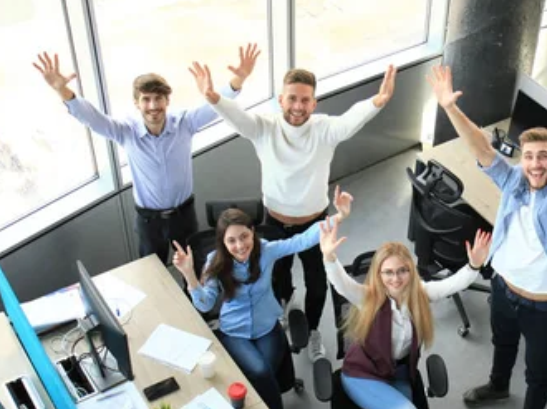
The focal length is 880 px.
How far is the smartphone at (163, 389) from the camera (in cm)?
396.9
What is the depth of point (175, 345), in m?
4.16
